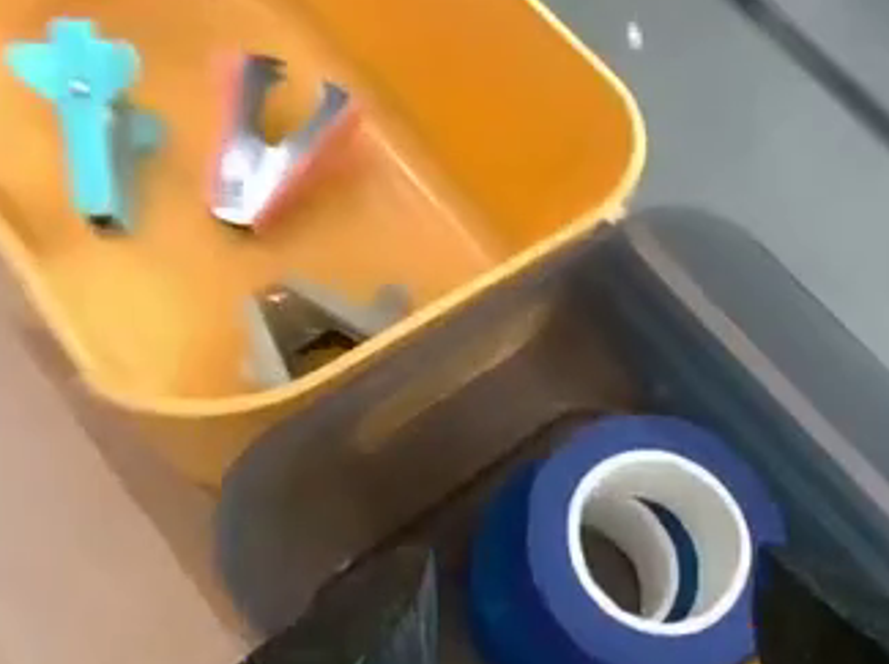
On the image's horizontal axis, does the orange bin near (x=449, y=99) fall left or right of the dark blue tape roll near (x=619, y=561)?
1) left
2) right
1)
quick one: in the image, would the orange bin near (x=449, y=99) go down or up to get to the dark blue tape roll near (x=619, y=561)?
1) down
2) up
1)
